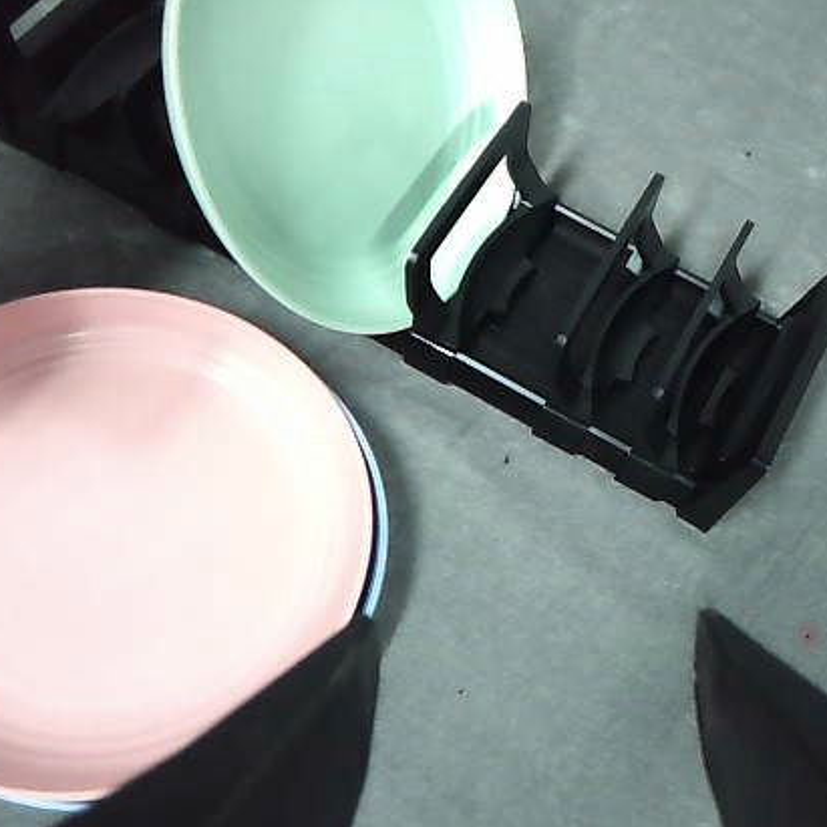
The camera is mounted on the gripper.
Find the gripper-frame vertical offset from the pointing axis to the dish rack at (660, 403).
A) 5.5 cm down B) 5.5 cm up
A) 5.5 cm down
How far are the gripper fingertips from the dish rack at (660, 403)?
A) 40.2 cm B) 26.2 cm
B) 26.2 cm
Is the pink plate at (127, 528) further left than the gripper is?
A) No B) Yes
B) Yes
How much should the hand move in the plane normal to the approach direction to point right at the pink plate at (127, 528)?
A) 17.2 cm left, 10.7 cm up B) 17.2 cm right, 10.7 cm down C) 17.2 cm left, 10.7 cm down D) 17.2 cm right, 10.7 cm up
C) 17.2 cm left, 10.7 cm down
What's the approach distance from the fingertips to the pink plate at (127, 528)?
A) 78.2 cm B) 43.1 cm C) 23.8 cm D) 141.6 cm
C) 23.8 cm
